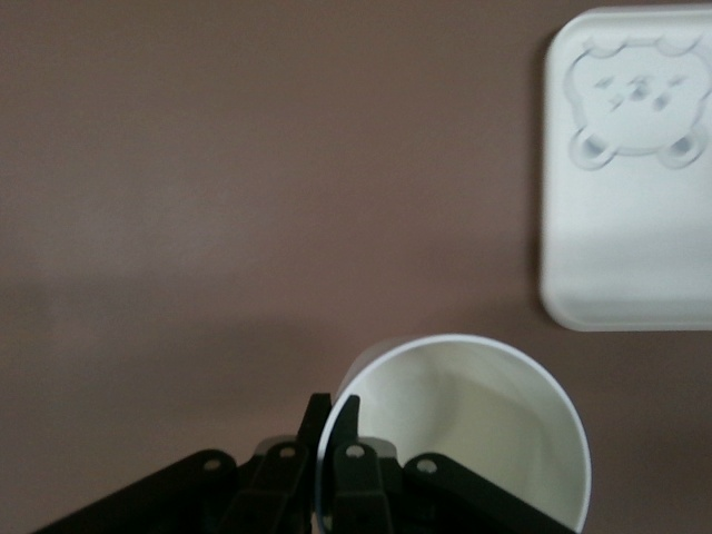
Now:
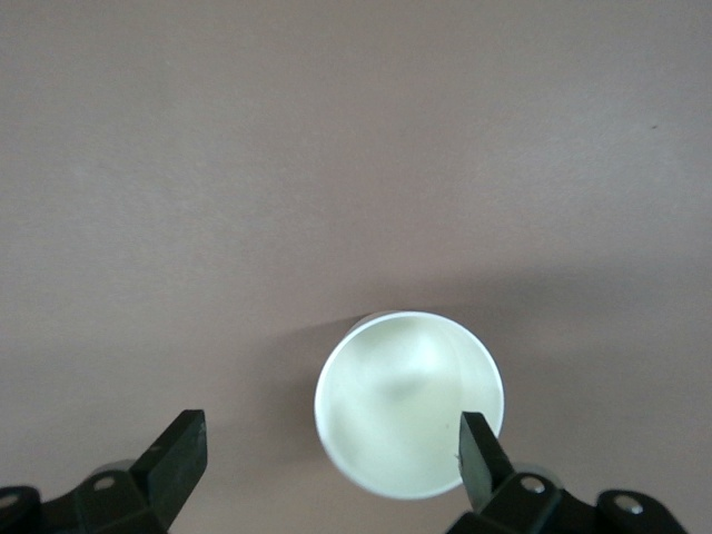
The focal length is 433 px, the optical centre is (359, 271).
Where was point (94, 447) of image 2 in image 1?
out of view
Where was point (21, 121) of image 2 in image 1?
out of view
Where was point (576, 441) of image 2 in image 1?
out of view
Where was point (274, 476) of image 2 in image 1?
out of view
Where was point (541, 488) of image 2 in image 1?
on the gripper
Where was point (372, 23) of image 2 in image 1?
[189, 256]
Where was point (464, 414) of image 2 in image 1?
on the gripper
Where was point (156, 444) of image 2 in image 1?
on the gripper
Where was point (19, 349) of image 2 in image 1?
out of view
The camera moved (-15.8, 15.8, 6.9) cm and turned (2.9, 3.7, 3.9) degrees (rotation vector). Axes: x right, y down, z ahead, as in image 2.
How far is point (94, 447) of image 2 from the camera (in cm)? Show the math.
In image 1: out of view, so can't triangulate
Estimated depth ≈ 25.1 cm
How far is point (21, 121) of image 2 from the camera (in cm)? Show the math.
In image 1: out of view, so can't triangulate
Estimated depth ≈ 24.3 cm
